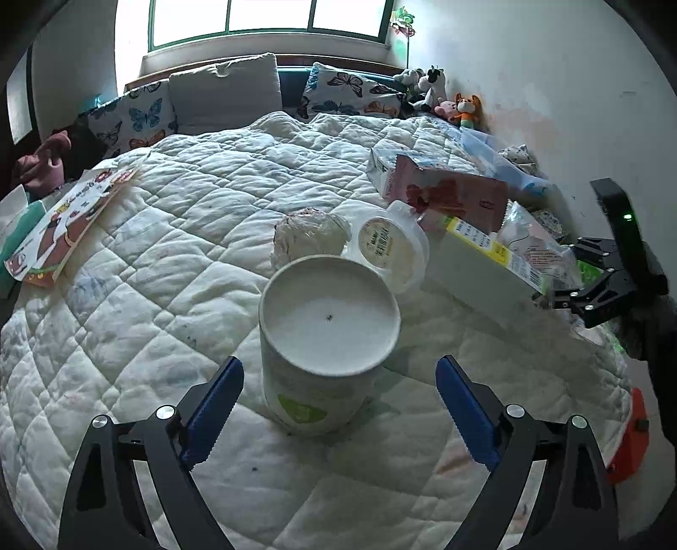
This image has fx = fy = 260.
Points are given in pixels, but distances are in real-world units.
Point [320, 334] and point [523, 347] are 21.2 centimeters apart.
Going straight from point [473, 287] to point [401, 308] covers 6.6 centimeters.
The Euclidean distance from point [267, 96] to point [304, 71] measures 30.6 centimeters.
